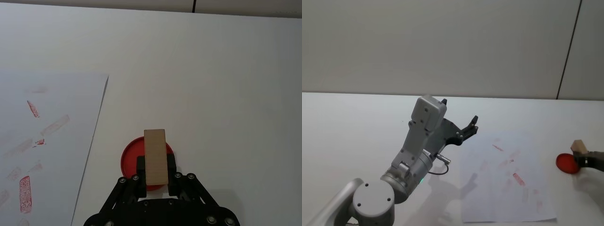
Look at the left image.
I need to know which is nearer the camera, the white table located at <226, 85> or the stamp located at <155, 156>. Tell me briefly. The nearer one is the stamp.
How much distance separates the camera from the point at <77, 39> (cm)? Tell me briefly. It's about 34.0 centimetres away.
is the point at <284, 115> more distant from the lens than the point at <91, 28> no
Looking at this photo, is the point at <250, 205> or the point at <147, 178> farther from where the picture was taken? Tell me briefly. It's the point at <250, 205>.
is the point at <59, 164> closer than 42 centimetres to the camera yes
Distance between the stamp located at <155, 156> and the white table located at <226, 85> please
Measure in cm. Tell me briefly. Somewhere around 18.3 centimetres.
